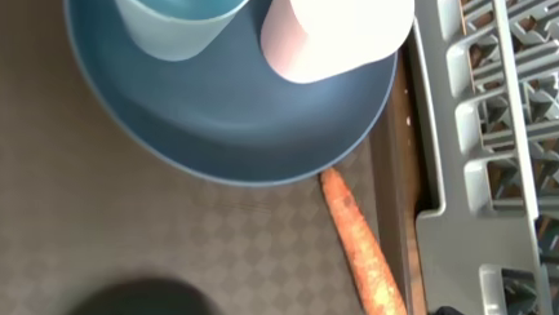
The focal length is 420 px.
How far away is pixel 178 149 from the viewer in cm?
25.3

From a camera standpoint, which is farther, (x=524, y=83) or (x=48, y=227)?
(x=524, y=83)

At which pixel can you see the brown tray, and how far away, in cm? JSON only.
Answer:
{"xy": [16, 207], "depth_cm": 24.1}

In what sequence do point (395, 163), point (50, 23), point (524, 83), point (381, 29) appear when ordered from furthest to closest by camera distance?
point (524, 83) → point (395, 163) → point (50, 23) → point (381, 29)

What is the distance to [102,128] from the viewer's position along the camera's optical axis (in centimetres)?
26.2

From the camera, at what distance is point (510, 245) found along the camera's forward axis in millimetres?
257

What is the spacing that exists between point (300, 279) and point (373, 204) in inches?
3.15

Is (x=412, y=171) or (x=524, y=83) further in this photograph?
(x=524, y=83)

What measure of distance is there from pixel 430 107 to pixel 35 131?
10.34 inches

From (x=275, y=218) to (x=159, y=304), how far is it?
95 mm

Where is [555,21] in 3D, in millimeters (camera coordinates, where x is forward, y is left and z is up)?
(380, -247, 121)

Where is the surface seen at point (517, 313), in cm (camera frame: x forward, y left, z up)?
(26.8, -15.6, -10.2)

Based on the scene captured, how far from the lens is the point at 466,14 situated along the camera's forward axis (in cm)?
28.1

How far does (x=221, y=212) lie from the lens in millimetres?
281

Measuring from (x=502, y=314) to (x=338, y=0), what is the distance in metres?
0.227

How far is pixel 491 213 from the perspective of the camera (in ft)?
0.893

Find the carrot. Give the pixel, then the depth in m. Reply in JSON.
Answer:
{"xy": [365, 260], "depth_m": 0.289}

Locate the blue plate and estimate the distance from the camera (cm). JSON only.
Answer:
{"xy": [234, 129], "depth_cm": 28.8}

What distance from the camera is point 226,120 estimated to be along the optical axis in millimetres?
286

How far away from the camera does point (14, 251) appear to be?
238mm
